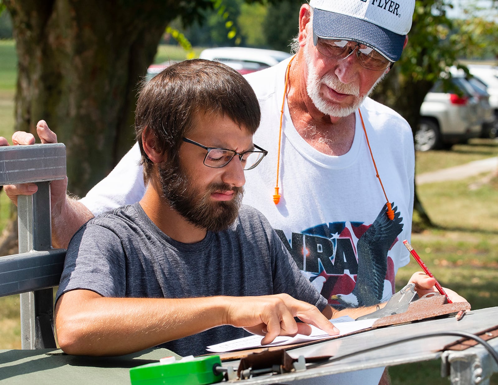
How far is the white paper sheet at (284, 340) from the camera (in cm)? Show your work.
Edges: (214, 352), (376, 319)
Physical size ≈ 26.8 cm
Size in pixels = √((376 - 214)² + (352 - 319)²) = 165 px
Focal length ≈ 1950 px
Depth = focal length · physical size / size in pixels = 1950 · 26.8 / 165 = 316.7 cm
